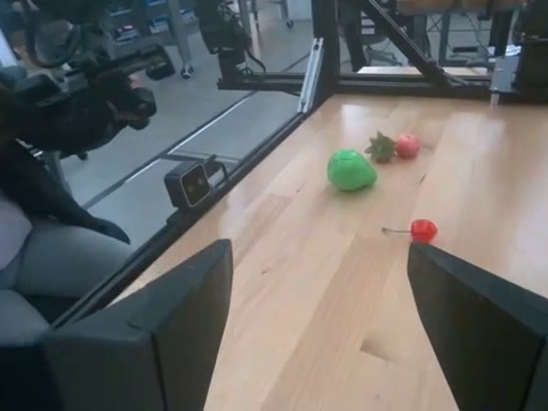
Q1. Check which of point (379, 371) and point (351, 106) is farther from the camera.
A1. The more distant is point (351, 106).

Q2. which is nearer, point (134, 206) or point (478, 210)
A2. Point (478, 210), it seems.

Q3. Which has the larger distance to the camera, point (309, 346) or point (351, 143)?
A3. That would be point (351, 143).

